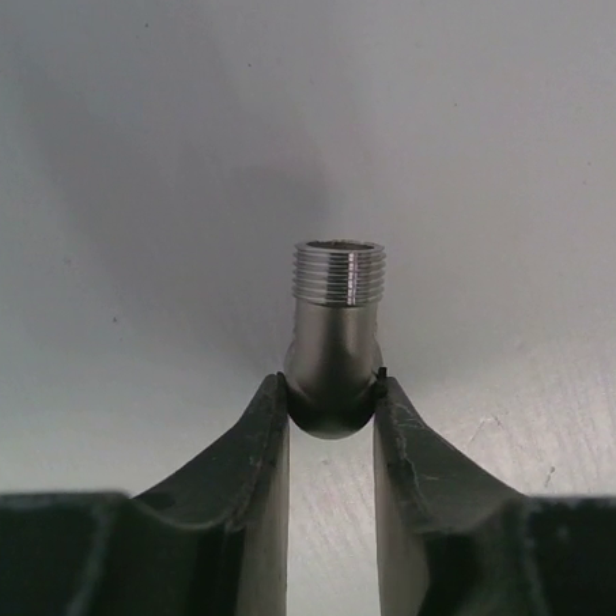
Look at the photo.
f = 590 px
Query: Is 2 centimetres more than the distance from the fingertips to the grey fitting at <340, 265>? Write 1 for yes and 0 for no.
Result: 0
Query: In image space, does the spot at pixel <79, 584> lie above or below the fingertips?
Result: below
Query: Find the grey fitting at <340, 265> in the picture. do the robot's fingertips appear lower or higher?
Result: lower
